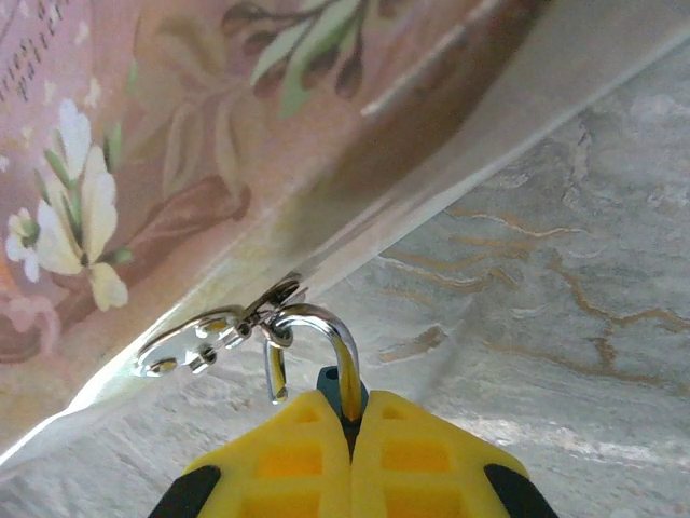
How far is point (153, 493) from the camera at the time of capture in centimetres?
20.9

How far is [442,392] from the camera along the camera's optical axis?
13.0 centimetres

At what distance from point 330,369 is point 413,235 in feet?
0.169

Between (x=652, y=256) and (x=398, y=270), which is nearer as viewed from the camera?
(x=652, y=256)

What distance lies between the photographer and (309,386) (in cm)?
15.4

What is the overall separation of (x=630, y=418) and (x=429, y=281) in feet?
0.204

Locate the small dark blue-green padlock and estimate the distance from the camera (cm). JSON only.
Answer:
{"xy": [332, 384], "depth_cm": 9.2}

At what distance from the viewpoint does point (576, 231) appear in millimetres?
107

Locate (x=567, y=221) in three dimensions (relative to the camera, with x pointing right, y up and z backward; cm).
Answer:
(5.7, 1.0, -10.8)

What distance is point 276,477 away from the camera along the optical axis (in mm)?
62

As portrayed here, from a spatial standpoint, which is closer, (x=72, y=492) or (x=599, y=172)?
(x=599, y=172)

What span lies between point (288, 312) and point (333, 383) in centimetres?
2.1

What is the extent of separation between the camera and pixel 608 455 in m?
0.110

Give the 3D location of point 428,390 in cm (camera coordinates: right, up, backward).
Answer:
(2.6, -4.1, -13.2)

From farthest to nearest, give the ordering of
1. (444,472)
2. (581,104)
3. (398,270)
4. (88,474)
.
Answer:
(88,474) → (398,270) → (581,104) → (444,472)

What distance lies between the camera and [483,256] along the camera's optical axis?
0.119m

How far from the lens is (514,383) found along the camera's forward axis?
119 millimetres
